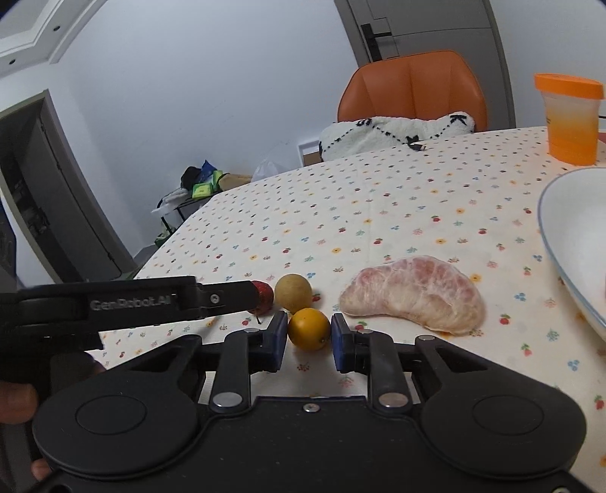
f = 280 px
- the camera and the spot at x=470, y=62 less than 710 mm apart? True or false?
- false
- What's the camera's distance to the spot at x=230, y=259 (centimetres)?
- 29.0 cm
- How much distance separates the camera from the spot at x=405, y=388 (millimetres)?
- 61 mm
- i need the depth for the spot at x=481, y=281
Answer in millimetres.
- 156 mm
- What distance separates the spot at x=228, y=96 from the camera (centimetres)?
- 149.6 cm
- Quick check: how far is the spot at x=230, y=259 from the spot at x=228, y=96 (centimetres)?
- 159.5 cm
